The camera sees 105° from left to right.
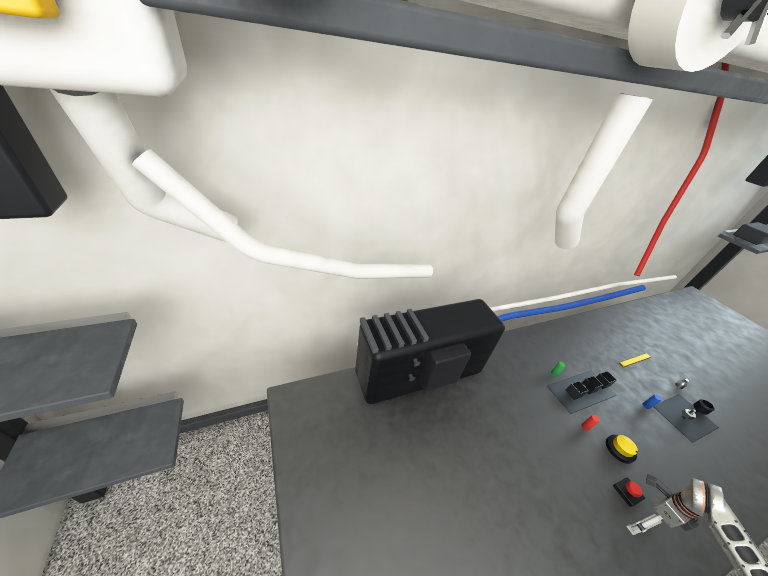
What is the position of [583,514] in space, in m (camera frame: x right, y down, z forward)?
(0.704, 0.799, 1.035)

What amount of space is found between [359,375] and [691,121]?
7.687ft

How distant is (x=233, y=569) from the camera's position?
1387mm

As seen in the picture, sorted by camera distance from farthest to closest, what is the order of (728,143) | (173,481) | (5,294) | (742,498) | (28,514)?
1. (728,143)
2. (173,481)
3. (28,514)
4. (742,498)
5. (5,294)

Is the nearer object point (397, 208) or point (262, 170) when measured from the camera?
point (262, 170)

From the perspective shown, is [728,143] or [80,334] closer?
[80,334]

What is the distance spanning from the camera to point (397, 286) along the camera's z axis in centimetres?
170.5

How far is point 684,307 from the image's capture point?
2.100 metres

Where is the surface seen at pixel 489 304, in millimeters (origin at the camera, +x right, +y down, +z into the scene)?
(785, 123, 2183)

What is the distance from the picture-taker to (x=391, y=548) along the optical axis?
90.3cm

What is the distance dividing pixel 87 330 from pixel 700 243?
4435 millimetres

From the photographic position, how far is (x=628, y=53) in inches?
32.06

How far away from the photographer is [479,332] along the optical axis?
1.178m

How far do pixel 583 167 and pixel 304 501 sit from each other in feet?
4.972

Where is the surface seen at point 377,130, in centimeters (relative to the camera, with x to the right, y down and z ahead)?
(-2.5, -59.7, 111.3)

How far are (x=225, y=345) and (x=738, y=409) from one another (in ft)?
8.588

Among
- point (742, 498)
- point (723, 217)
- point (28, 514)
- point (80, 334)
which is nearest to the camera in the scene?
point (80, 334)

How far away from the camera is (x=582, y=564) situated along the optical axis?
92.9 centimetres

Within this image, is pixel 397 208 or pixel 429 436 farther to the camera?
pixel 397 208

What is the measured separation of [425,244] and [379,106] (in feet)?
2.311

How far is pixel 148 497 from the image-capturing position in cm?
155.1

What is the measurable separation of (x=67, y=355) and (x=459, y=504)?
1.303 m

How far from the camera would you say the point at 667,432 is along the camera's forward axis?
1322mm
